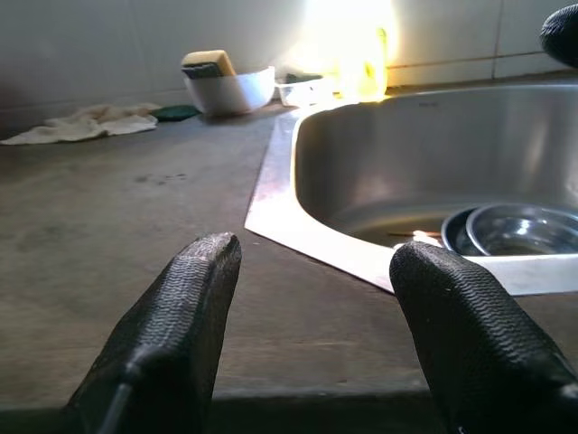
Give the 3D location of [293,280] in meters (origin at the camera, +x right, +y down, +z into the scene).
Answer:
(0.000, 0.027, 0.156)

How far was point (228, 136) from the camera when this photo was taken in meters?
0.420

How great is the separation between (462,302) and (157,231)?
0.185 metres

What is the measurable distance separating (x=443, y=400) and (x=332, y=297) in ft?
0.225

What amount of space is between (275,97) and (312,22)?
0.418 feet

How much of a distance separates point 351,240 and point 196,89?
0.403 m

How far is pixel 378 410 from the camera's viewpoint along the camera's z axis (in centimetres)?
10.8

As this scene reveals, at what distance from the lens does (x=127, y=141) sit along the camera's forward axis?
44.9 centimetres

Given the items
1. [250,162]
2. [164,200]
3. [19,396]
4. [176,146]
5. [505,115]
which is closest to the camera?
[19,396]

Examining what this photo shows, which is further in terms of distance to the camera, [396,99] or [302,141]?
[396,99]

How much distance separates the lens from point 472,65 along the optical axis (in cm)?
57.8

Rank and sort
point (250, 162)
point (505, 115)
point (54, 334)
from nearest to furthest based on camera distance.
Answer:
point (54, 334) < point (250, 162) < point (505, 115)

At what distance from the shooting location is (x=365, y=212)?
58.1 cm

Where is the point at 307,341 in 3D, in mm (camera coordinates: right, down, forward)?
(5, 42, 124)

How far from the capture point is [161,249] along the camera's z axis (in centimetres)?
19.5

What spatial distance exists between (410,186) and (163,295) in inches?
22.42

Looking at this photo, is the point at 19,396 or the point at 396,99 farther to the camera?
the point at 396,99

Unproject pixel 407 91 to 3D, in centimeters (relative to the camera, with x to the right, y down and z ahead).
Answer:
(17.7, -19.4, 56.6)

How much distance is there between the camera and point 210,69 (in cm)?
47.4

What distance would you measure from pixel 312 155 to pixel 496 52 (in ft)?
1.161

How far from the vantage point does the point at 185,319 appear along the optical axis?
2.43 inches

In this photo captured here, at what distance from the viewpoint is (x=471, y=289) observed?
0.070 meters

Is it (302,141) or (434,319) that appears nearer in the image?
(434,319)
